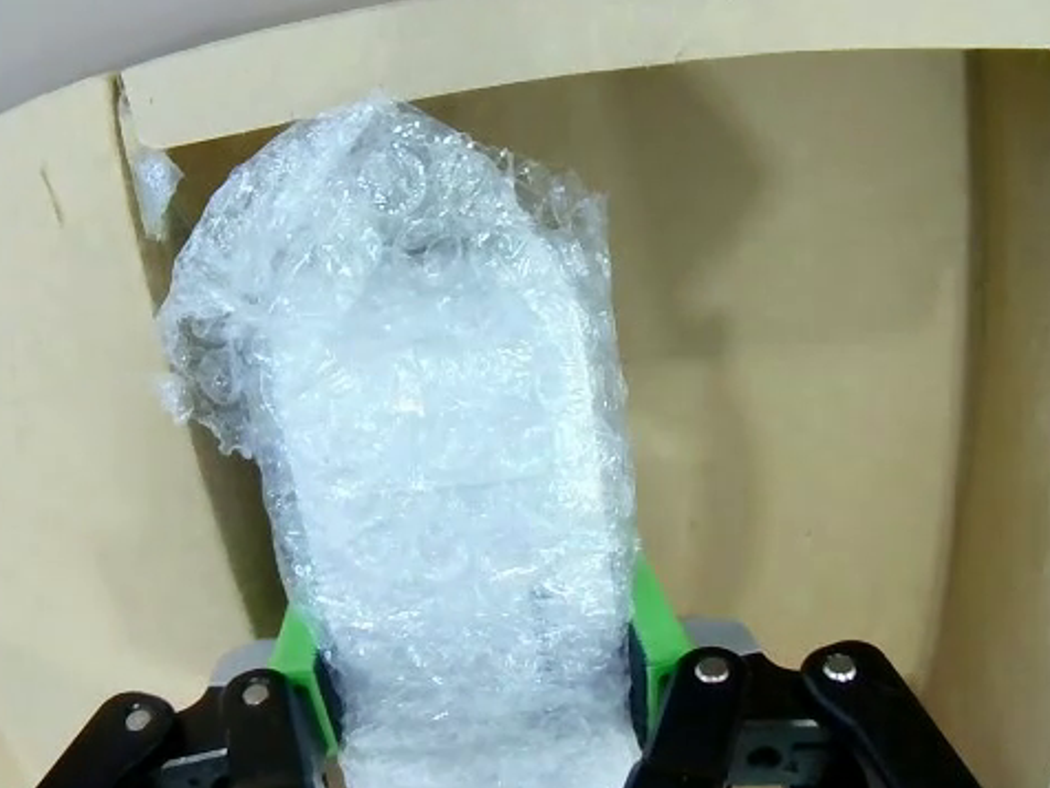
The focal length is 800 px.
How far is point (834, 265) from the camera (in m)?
0.20
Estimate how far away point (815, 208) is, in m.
0.19
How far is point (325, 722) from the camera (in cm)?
11.1
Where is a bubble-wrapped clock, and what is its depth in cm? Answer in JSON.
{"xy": [415, 473], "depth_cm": 11.1}
